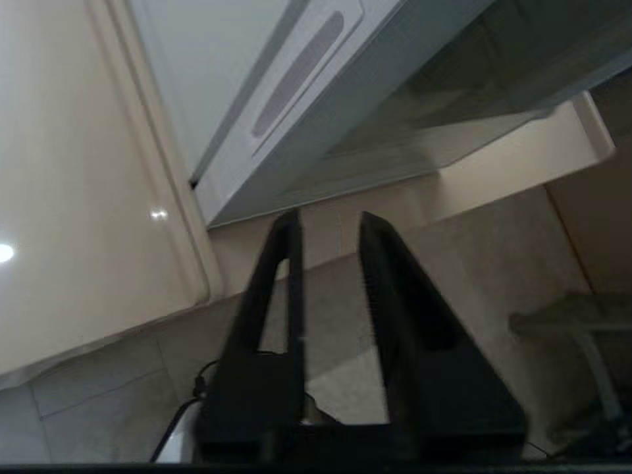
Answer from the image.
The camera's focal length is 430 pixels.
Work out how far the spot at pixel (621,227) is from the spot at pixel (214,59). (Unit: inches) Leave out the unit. 88.7
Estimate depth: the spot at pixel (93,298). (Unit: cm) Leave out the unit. 38.7
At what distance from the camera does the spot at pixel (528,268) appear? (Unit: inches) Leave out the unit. 81.7
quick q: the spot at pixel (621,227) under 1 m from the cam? no
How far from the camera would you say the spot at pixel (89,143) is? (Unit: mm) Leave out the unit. 425
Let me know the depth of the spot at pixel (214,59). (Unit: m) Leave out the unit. 0.327
